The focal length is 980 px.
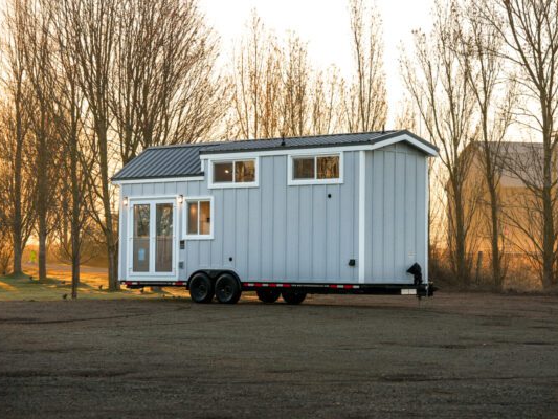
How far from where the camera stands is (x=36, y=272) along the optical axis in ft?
147

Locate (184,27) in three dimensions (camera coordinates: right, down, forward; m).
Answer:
(-2.95, -5.69, 30.81)

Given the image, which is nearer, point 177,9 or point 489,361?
point 489,361

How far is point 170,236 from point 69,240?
20.8 m

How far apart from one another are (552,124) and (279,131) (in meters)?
11.2

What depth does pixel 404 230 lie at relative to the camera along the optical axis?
2065cm

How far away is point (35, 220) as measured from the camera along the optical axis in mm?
39204

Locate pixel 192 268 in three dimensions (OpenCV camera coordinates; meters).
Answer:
(-1.98, 1.35, 22.36)

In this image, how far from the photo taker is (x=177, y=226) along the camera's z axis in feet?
74.7

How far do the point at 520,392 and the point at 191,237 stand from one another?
14576 millimetres

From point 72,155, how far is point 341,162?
10.1 m

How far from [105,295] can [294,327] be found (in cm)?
1227

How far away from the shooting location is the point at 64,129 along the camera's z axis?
29.2 metres

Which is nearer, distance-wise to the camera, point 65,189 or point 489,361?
point 489,361

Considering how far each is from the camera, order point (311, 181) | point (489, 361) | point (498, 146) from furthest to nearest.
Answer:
point (498, 146) → point (311, 181) → point (489, 361)

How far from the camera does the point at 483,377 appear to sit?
944cm

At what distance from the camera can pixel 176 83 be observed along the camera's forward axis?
30808 millimetres

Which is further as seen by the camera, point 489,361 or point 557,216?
point 557,216

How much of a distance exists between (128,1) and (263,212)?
11.3 metres

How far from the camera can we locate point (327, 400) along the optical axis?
7.93 meters

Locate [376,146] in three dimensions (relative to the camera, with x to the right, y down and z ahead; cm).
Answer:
(199, -130, 2009)

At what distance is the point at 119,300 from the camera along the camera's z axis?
23985 millimetres

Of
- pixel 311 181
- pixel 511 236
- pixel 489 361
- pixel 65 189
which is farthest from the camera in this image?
pixel 511 236
